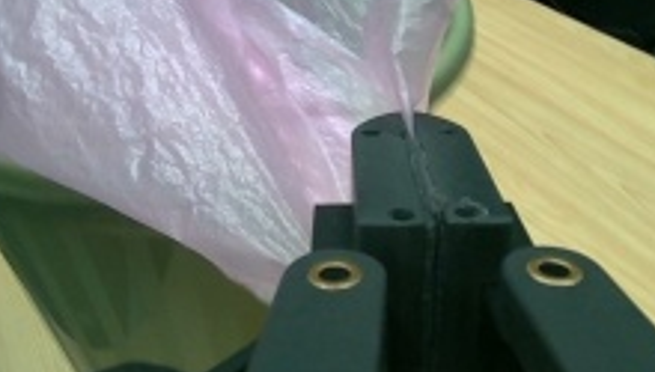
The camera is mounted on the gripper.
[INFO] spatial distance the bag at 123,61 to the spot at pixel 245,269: 6.2 cm
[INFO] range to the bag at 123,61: 15.2 cm
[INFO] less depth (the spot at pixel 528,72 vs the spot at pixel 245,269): The spot at pixel 245,269
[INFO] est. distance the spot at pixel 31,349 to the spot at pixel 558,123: 40.3 cm
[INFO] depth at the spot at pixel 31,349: 36.7 cm
